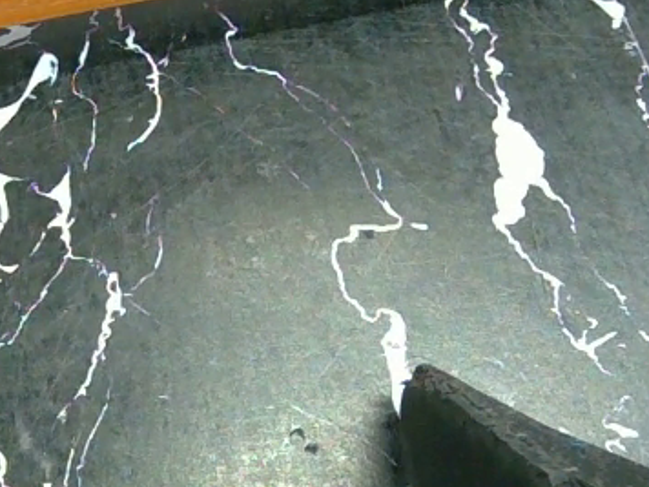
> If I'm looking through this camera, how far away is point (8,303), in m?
I'd say 0.156 metres.
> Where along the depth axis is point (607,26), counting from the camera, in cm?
About 20.8 centimetres from the camera.
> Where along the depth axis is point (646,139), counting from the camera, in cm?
Close to 19.6 centimetres.
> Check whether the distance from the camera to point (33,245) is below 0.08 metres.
no
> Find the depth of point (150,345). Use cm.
Maybe 15.7 centimetres.
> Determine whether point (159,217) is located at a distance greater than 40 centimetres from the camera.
no
